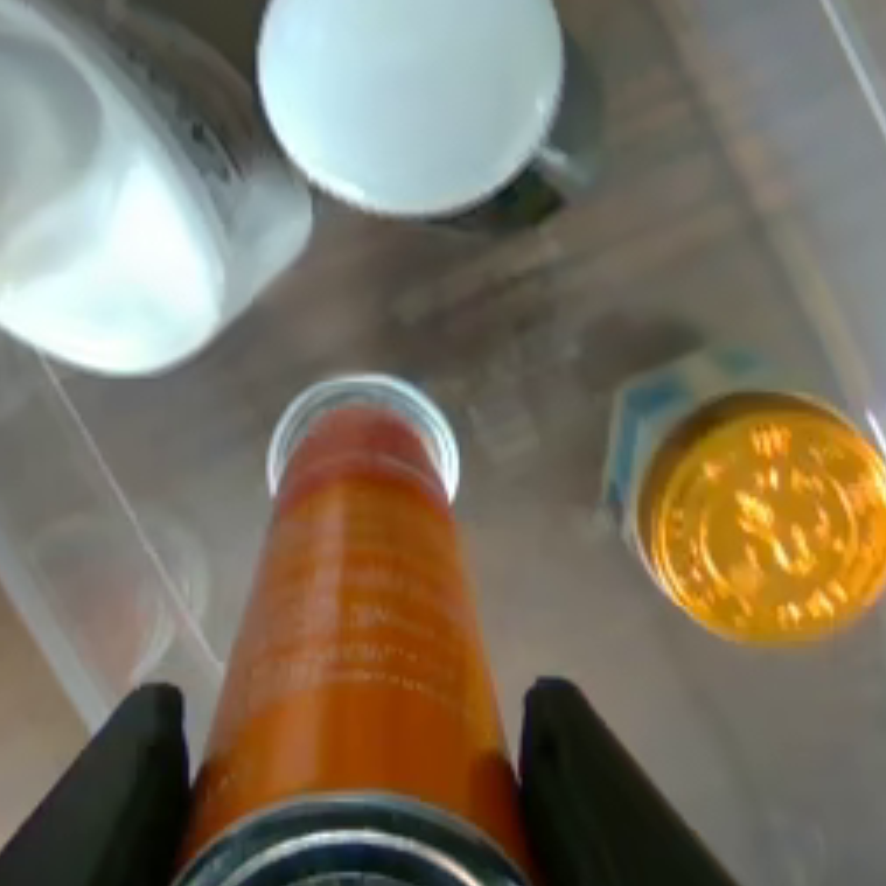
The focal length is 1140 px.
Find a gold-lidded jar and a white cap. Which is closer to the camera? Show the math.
Gold-lidded jar: pixel (751, 481), depth ~ 17.8 cm
White cap: pixel (414, 47), depth ~ 10.9 cm
Comparison: 10.9 < 17.8
Closer to the camera: white cap
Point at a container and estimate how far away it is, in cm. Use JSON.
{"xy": [835, 218], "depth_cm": 22.3}
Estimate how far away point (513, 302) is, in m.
0.23
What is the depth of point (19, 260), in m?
0.12
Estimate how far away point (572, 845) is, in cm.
6.9
